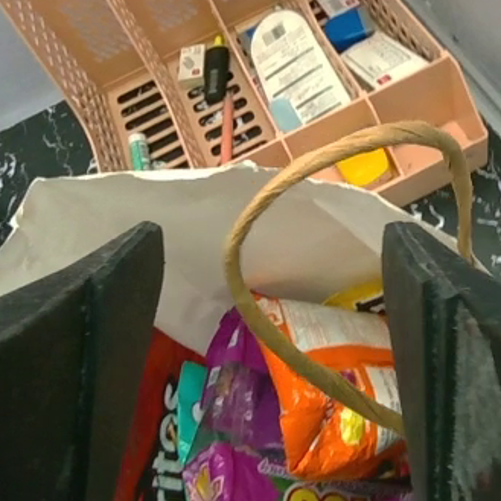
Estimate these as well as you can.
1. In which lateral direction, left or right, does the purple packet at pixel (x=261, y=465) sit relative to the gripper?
left
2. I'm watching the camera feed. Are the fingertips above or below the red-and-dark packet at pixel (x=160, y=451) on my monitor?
above
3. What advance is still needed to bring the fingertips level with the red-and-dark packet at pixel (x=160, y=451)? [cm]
1.2cm
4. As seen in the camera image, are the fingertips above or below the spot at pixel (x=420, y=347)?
above
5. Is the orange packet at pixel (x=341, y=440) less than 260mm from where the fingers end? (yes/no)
yes
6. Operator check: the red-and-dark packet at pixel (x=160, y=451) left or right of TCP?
left
